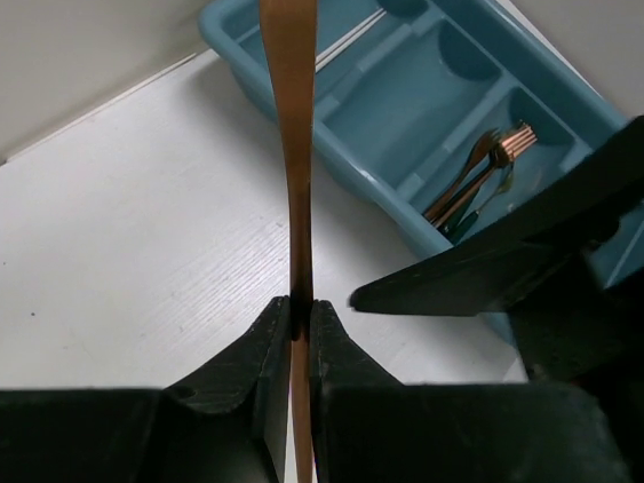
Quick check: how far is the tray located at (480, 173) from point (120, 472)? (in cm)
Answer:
54.7 cm
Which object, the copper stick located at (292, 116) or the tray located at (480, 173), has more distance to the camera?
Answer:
The tray
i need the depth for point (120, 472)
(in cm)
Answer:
3.0 cm
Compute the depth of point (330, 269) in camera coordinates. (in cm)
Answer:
46.7 cm
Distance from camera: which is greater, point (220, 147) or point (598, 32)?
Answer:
Point (598, 32)
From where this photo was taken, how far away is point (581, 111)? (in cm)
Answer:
51.3 cm
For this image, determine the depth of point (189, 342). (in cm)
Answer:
41.1 cm
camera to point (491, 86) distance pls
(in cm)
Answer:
53.4 cm
